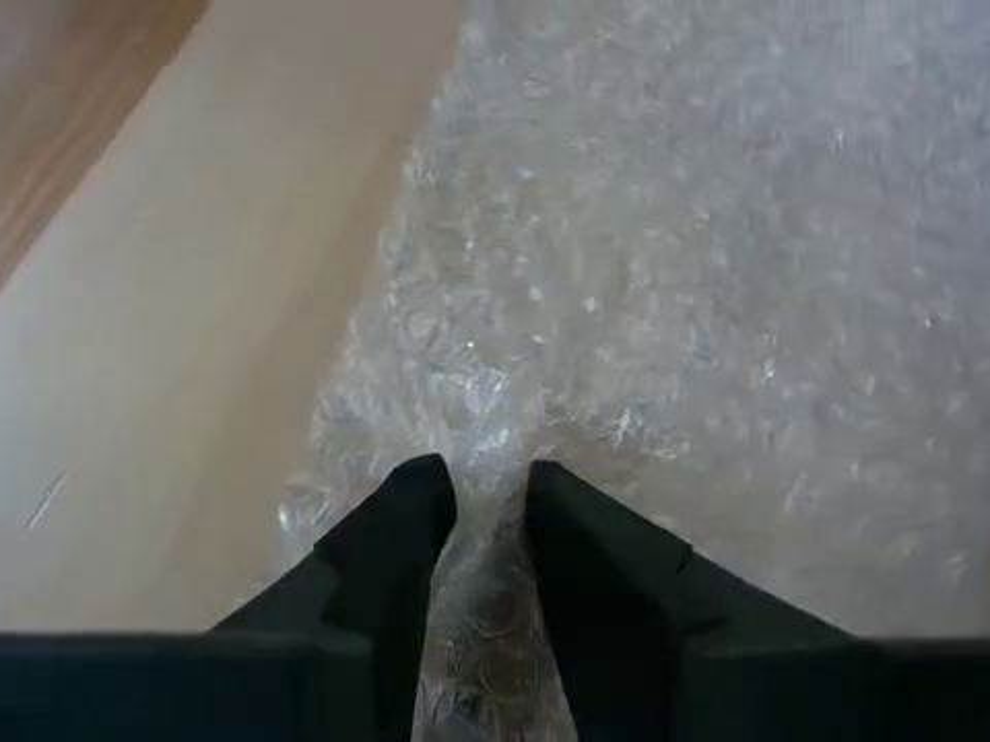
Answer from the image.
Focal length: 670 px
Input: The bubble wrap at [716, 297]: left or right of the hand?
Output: In the photo, the bubble wrap at [716, 297] is found to the right of the gripper.
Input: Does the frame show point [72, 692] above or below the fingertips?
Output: In the frame, point [72, 692] is below the fingertips.
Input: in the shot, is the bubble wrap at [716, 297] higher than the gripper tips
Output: Yes.
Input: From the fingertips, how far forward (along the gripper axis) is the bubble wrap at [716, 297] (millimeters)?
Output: Ignoring sideways offset, the bubble wrap at [716, 297] is ahead of the fingertips along the tool axis by 12 mm.
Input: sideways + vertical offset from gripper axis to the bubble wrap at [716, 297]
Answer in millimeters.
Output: In the gripper's own frame, pointing the fingers straight at the bubble wrap at [716, 297] calls for a shift of 39 mm to the right and 30 mm up.
